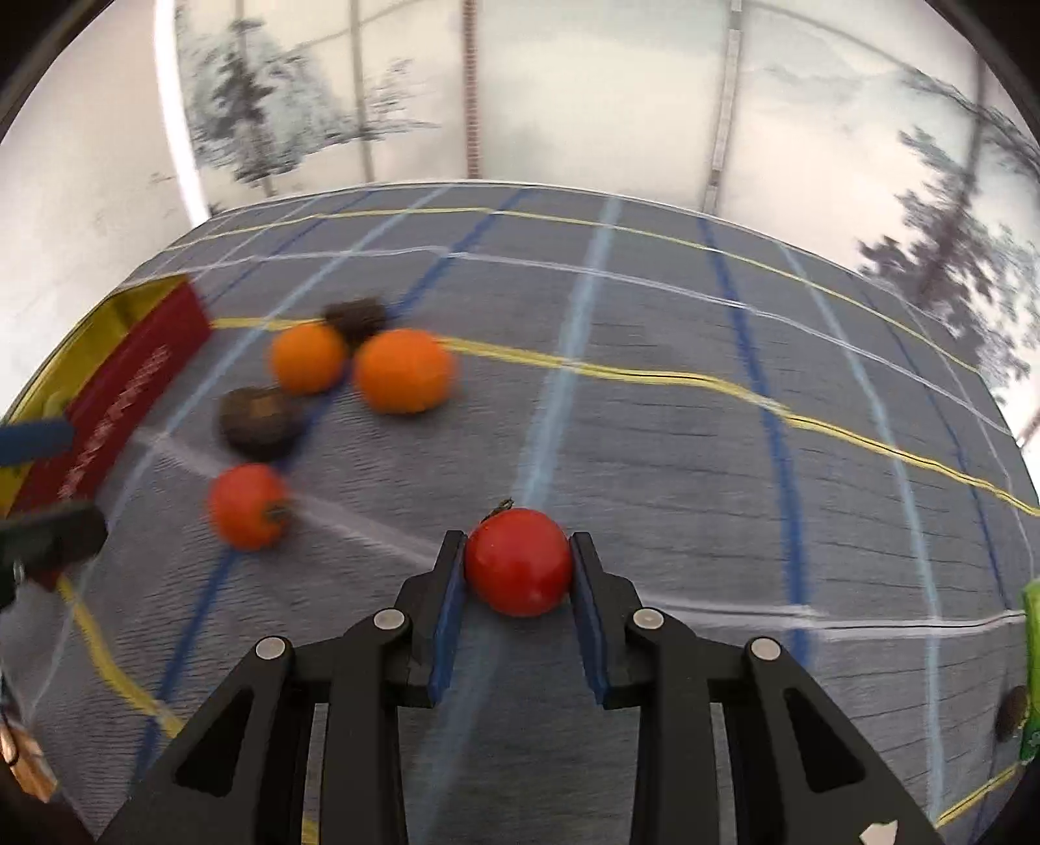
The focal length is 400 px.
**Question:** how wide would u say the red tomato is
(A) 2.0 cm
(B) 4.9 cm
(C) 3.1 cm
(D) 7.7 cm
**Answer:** C

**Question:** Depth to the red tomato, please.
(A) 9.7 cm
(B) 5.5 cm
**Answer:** A

